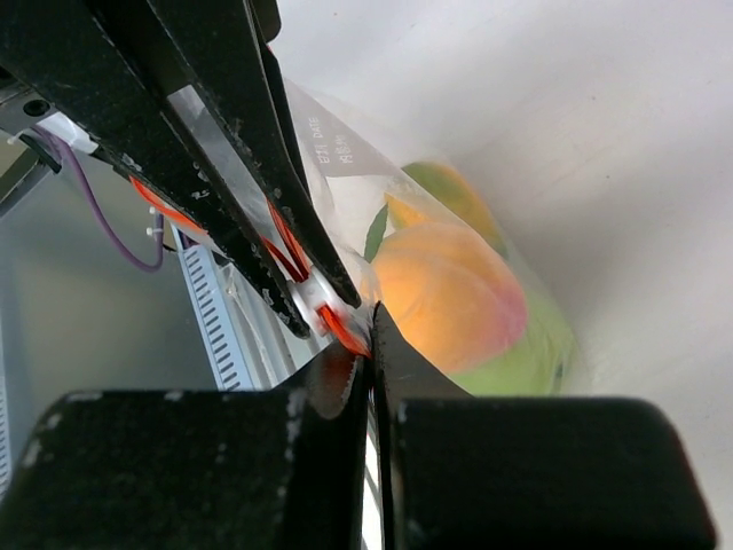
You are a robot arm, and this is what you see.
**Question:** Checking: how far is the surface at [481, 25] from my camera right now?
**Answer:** about 41.6 centimeters

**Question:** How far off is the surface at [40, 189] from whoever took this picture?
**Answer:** about 62.2 centimeters

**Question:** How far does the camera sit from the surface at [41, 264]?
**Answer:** about 58.5 centimeters

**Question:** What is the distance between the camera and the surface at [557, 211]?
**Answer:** about 34.6 centimeters

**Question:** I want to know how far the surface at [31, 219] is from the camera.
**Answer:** about 61.4 centimeters

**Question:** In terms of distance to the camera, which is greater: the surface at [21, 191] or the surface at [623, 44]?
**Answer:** the surface at [21, 191]

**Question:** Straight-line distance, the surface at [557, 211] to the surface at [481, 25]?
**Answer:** about 20.2 centimeters

